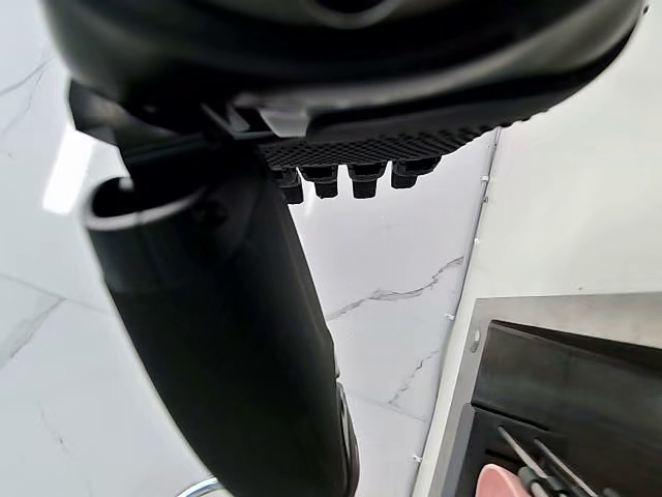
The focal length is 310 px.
- estimated depth of the spot at pixel (572, 282) (cm): 21.0
- closest between the spot at pixel (342, 287) and the spot at pixel (340, 82): spot at pixel (340, 82)
- camera range to the spot at pixel (401, 134) (cm): 6.4
